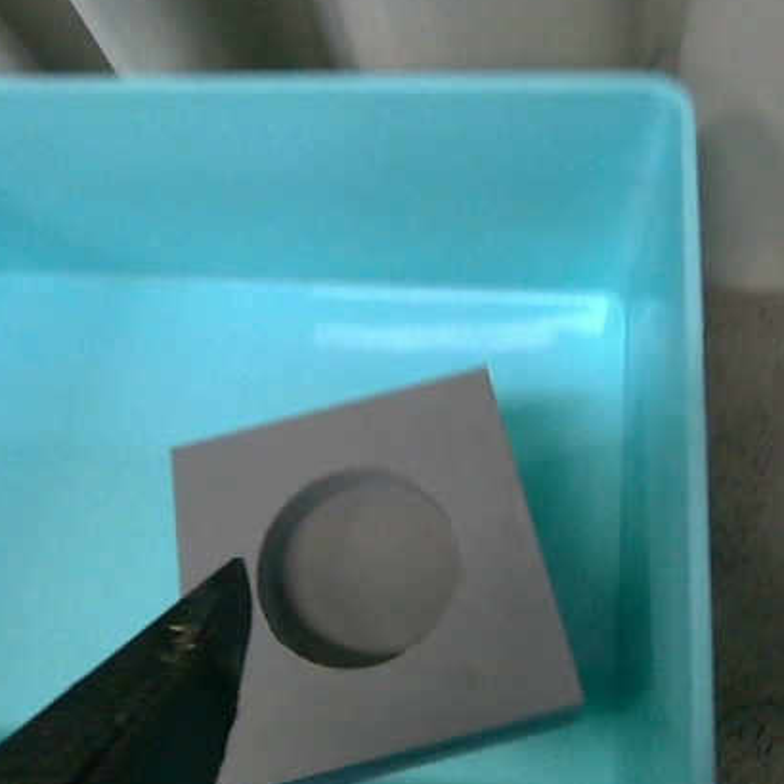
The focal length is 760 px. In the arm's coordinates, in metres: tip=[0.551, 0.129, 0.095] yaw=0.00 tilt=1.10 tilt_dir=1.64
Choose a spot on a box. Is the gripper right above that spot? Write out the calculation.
Box: pixel (111, 274)
Going straight down, the gripper lands at: (547, 705)
Error right in the picture ≈ -0.187 m
Error up in the picture ≈ 0.196 m
Picture right, in the arm's axes = (cos(yaw), sin(yaw)) = (cos(0.00), sin(0.00)) = (1.000, 0.000)
Picture up, in the arm's axes = (-sin(yaw), cos(yaw)) = (0.000, 1.000)
Move = error right * picture right + error up * picture up = -0.187 * (1.000, 0.000) + 0.196 * (0.000, 1.000) = (-0.187, 0.196) m
New position = tip + move = (0.551, 0.129) + (-0.187, 0.196) = (0.364, 0.325) m
Length of the move = sqrt((-0.187)^2 + 0.196^2) = 0.271 m
Lined up (within 0.02 m)? 0.271 >= 0.02, so no
